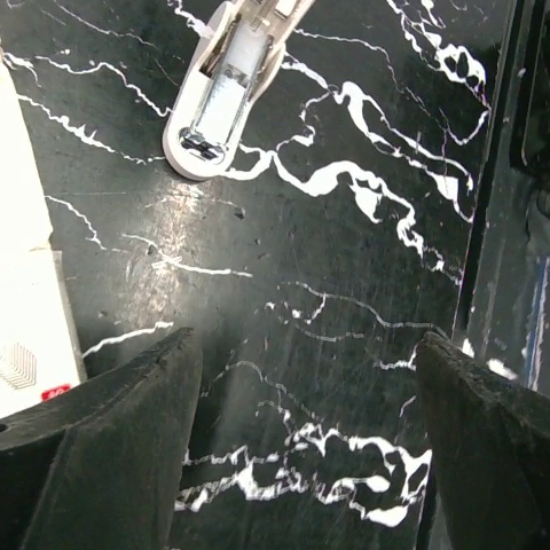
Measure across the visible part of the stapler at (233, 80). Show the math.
Real size ≈ 2.9 cm
Edges: (192, 60), (260, 94)
Size in the image = √((260 - 192)² + (94 - 60)²) = 76 px
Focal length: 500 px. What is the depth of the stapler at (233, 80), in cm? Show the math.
Depth = focal length × real size / size in the image = 500 × 2.9 / 76 = 19.1 cm
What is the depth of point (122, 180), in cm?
18.2
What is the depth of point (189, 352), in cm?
13.4
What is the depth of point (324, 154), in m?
0.234
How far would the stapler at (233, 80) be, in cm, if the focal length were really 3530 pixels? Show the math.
Depth = focal length × real size / size in the image = 3530 × 2.9 / 76 = 134.7 cm
